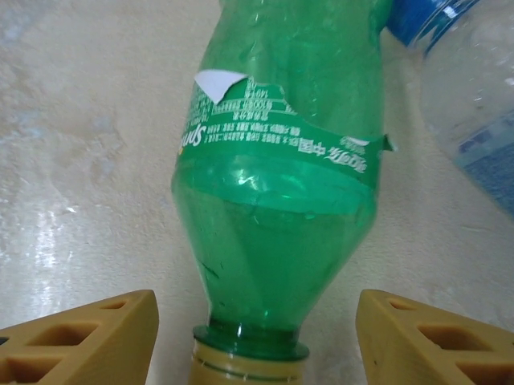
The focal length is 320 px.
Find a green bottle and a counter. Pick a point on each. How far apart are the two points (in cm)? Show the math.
Green bottle: pixel (273, 201), depth: about 7.2 cm
Counter: pixel (64, 120), depth: about 13.4 cm
Offset across the image: about 9.1 cm
Depth offset = 13.4 - 7.2 = 6.2 cm
Distance = sqrt(offset across the image^2 + depth offset^2) = sqrt(9.1^2 + 6.2^2) = 11.0 cm
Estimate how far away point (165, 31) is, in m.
0.147
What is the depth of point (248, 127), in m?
0.074
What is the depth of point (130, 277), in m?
0.119
